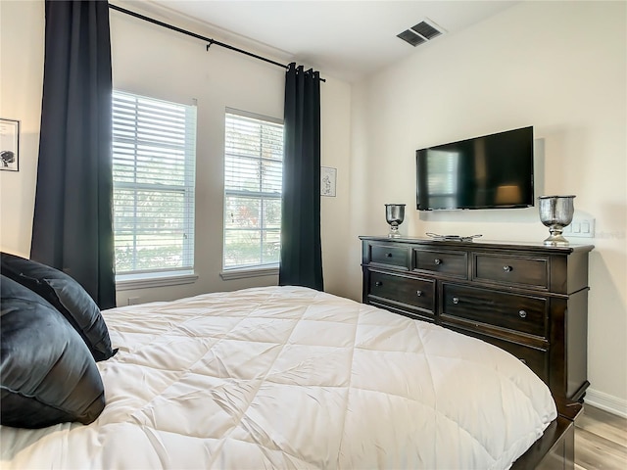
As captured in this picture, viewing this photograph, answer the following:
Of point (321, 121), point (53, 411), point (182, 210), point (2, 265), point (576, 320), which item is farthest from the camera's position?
point (321, 121)

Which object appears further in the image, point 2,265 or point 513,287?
point 513,287

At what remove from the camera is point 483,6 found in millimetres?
2523

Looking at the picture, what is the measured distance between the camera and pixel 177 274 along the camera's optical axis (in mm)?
2789

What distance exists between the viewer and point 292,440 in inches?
28.4

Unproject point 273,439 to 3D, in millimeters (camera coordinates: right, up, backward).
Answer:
(-89, -460, -722)

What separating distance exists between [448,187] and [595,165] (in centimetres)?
98

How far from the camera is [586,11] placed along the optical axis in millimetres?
2154

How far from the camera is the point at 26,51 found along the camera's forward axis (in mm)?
2111

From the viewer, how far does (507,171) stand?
2.42 m

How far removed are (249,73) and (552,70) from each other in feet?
8.25

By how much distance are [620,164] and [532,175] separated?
1.51ft

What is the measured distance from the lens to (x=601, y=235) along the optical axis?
6.88 ft

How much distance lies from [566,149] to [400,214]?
4.35ft

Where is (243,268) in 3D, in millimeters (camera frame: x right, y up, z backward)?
(-688, -332, -3148)

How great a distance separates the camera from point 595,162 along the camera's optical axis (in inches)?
83.6

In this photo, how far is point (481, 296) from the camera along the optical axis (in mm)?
2229

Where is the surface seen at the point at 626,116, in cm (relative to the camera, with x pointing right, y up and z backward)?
(196, 74, -200)

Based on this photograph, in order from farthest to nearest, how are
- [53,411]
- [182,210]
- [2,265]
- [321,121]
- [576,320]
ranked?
[321,121] → [182,210] → [576,320] → [2,265] → [53,411]

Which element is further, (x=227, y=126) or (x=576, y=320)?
(x=227, y=126)

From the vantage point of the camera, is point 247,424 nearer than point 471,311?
Yes

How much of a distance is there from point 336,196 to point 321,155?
1.68 feet

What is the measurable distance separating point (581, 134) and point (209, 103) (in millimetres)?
2896
